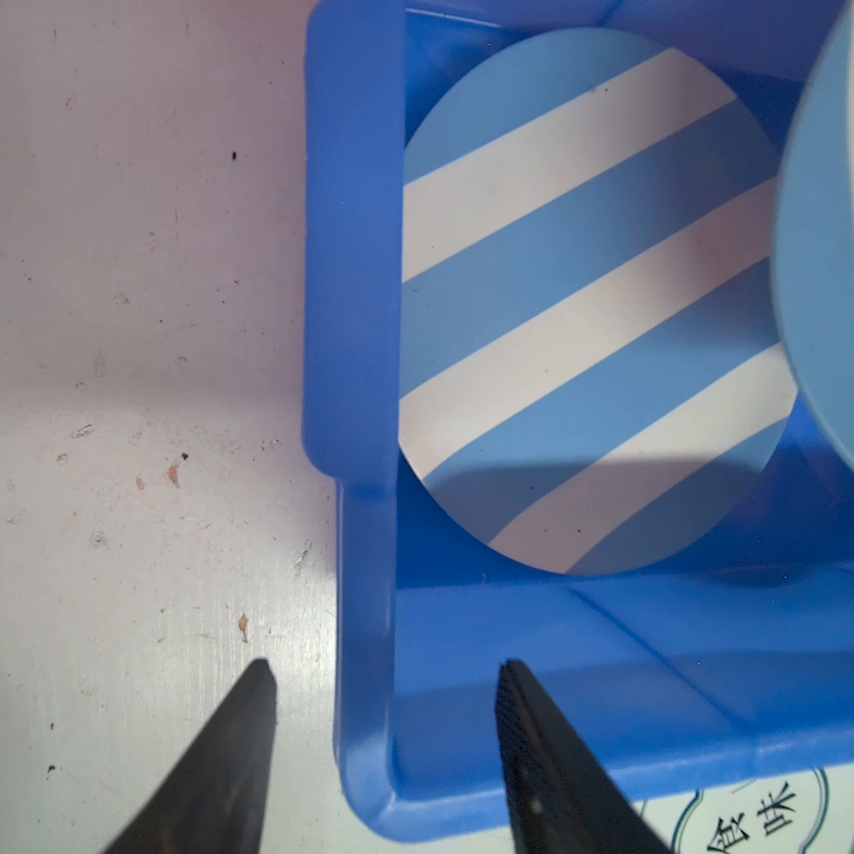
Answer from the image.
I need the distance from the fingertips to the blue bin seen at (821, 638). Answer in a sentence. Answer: The blue bin seen at (821, 638) lies roughly 17.6 centimetres from the fingertips.
